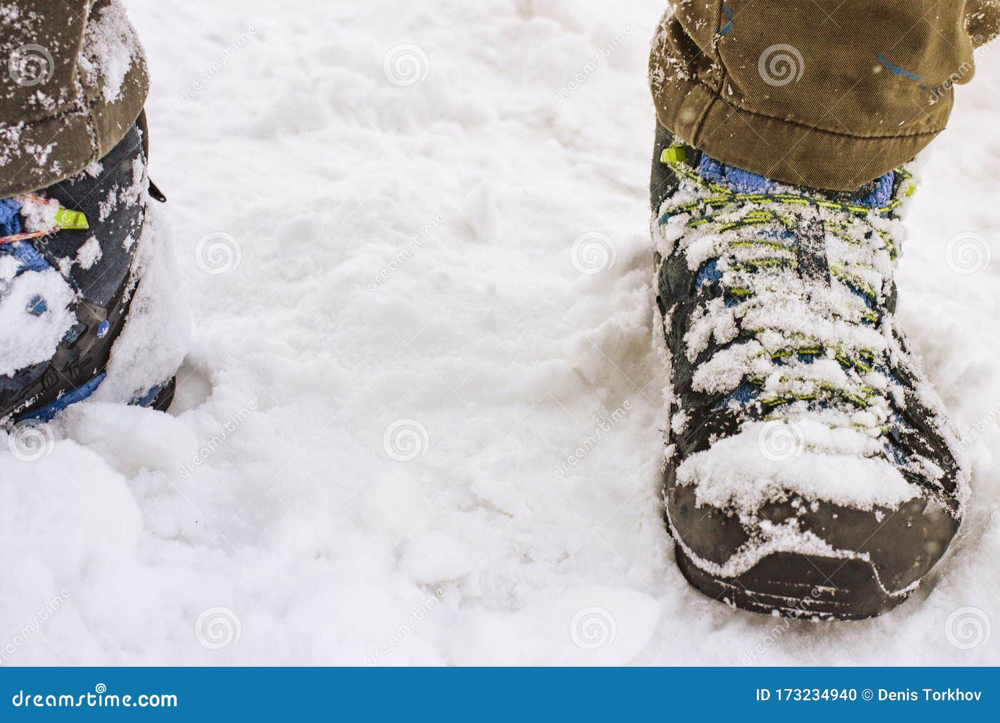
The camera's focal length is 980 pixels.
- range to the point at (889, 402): 15.3 inches
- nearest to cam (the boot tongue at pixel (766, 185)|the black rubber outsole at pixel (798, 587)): The black rubber outsole
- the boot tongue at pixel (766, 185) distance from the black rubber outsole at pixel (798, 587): 6.9 inches
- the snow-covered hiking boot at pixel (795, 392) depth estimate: 14.9 inches
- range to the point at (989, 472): 15.9 inches
